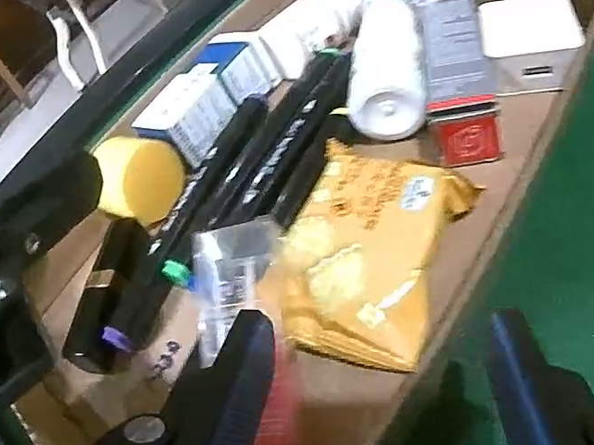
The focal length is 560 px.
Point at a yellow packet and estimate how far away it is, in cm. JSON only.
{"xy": [362, 241], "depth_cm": 18.2}
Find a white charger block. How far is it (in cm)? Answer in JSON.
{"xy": [531, 38], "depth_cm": 23.8}
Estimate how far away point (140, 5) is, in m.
2.46
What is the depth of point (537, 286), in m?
0.19
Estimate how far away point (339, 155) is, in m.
0.21
